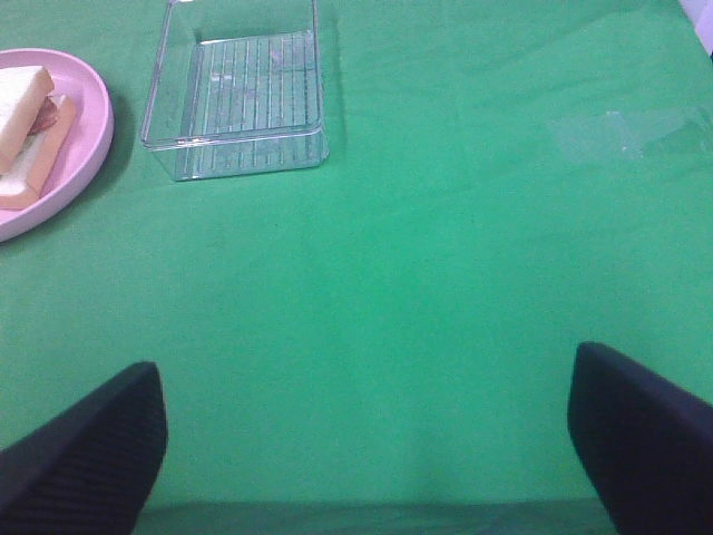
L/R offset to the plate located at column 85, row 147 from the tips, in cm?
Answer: left by 21.4
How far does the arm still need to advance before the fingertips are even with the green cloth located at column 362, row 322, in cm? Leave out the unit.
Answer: 21.7
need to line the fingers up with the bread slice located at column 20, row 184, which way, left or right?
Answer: left
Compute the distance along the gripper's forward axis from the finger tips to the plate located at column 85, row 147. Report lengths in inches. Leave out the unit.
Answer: 14.2
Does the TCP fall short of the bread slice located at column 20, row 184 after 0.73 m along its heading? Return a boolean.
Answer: False
